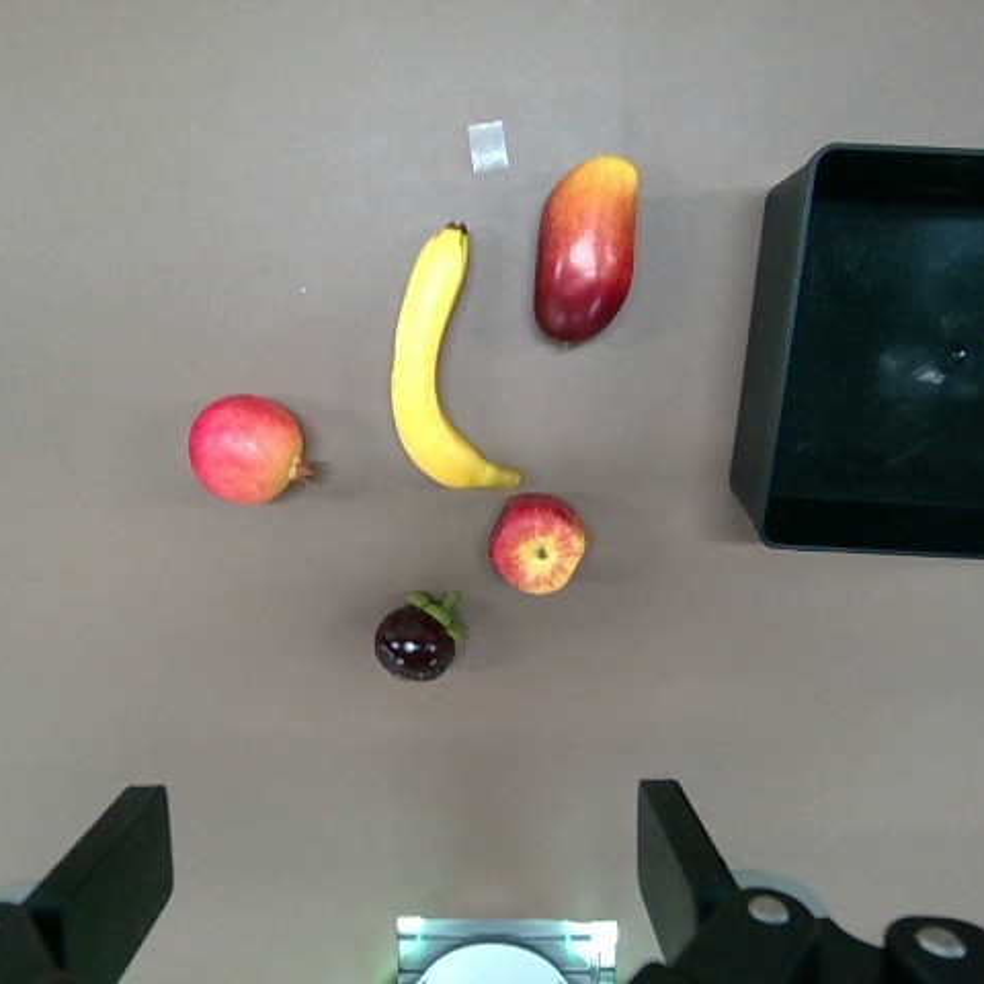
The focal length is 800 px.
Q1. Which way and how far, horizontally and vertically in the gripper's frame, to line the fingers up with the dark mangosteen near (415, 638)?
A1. 0.9 in left / 2.9 in down

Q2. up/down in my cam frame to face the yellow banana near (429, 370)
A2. Up

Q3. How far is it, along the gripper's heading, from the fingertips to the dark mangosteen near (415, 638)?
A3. 16.0 in

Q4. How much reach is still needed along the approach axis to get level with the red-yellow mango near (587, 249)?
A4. 14.0 in

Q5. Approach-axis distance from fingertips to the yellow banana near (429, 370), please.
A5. 15.6 in

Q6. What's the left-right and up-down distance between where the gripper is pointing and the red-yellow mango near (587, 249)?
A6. 3.6 in right / 7.5 in up

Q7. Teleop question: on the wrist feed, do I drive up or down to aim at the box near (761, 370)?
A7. Up

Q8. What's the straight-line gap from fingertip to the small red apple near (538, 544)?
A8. 15.3 in

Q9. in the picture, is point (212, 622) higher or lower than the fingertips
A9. Higher

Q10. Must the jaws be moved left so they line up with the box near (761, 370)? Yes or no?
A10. No

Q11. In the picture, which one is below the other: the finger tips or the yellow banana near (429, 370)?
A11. The finger tips

